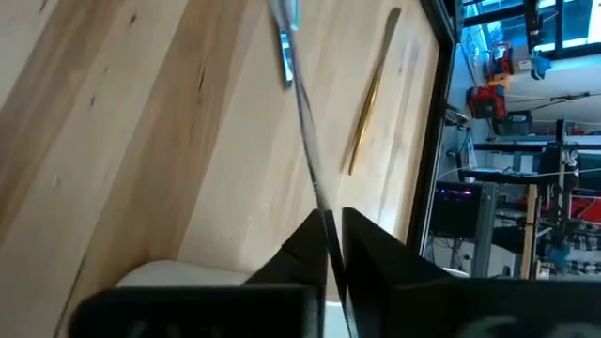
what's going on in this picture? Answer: a robot gripper is holding a long thin metallic object over a wooden table, with a gold-coloured utensil and a blue item on it and a cluttered workspace off to the right.
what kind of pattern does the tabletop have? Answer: it has wood grain in lighter and darker strips with a few small dark marks.
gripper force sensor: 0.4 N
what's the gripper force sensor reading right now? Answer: 0.4 N
How far off is the spot at (588, 191) from whoever took this picture? Round it. Answer: 2.6 m.
distance camera the spot at (463, 225)
Round it. Answer: 2.6 m.
Estimate depth: the point seen at (370, 94). Round it. Answer: 0.3 m.
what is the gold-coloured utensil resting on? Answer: it's lying on the wooden tabletop.
